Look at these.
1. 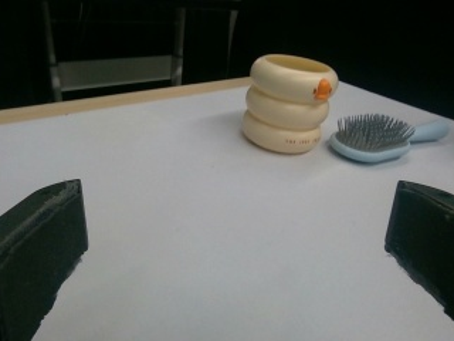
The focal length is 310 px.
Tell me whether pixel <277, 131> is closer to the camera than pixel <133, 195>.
Nope.
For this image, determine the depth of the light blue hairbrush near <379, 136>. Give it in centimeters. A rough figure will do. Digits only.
40
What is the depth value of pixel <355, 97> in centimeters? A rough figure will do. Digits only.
65
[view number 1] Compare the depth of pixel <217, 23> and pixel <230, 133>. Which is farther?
pixel <217, 23>
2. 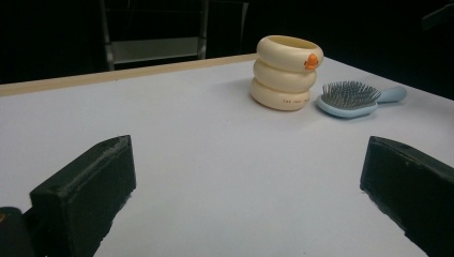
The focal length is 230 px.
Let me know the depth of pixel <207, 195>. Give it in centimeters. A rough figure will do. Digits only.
21
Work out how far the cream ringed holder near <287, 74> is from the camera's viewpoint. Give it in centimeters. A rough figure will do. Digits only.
34
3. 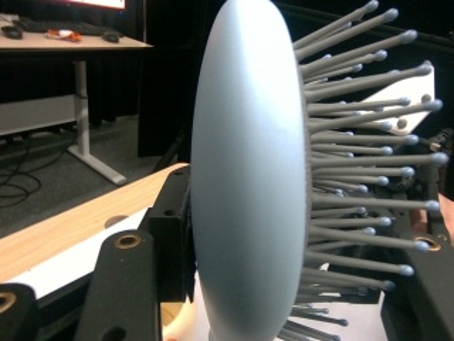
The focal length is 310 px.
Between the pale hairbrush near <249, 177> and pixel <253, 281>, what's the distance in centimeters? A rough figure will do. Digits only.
2
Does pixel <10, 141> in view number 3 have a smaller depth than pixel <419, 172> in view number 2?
Nope.
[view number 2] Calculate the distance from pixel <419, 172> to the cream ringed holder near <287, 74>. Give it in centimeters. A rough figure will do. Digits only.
29
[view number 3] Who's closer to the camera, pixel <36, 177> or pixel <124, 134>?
pixel <36, 177>
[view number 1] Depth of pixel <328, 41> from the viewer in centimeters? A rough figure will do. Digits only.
119
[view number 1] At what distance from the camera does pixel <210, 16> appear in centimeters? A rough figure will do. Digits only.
209
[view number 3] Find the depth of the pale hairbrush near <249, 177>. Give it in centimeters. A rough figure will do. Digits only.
6
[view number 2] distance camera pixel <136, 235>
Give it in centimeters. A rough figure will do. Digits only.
17
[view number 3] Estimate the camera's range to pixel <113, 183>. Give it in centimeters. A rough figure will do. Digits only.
167
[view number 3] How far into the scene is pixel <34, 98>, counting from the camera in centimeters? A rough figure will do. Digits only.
156
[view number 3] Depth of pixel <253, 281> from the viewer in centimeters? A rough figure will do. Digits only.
6
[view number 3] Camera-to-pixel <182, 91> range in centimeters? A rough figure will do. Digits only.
159
